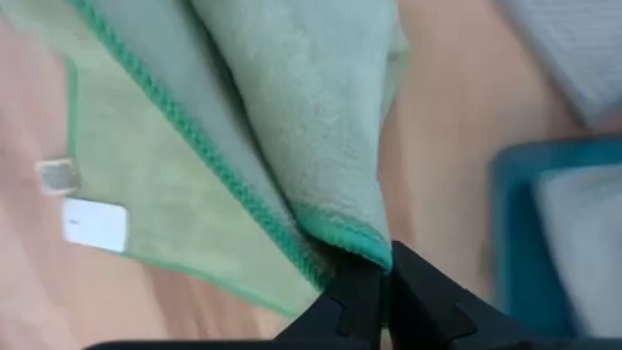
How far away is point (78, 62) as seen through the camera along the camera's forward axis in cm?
26.9

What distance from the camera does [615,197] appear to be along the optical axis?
21.5cm

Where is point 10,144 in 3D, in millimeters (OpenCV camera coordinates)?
(-213, -21, 303)

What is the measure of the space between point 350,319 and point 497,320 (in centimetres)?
2.3

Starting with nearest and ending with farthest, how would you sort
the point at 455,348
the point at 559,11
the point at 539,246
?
the point at 455,348 < the point at 559,11 < the point at 539,246

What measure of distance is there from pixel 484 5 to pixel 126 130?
24.0 cm

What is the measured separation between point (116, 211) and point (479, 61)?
0.270m

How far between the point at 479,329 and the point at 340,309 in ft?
0.073

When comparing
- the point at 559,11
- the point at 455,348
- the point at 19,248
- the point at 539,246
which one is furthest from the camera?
the point at 19,248

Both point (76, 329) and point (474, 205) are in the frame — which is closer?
point (474, 205)

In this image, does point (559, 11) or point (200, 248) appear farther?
point (200, 248)

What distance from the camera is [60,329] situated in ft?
1.179

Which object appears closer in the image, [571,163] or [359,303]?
[359,303]

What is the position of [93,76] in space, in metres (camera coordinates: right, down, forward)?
(-0.140, -0.064, 0.273)

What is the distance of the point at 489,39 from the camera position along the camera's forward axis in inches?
8.90

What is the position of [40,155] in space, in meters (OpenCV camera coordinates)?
(-0.193, -0.013, 0.302)

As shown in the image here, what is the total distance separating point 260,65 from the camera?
5.13 inches

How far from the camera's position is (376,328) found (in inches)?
2.48

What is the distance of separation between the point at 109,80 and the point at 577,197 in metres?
0.299

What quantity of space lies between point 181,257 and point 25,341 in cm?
19.0

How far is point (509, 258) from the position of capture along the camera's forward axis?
0.262m

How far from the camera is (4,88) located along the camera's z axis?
0.946 ft

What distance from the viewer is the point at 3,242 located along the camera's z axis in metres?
0.336
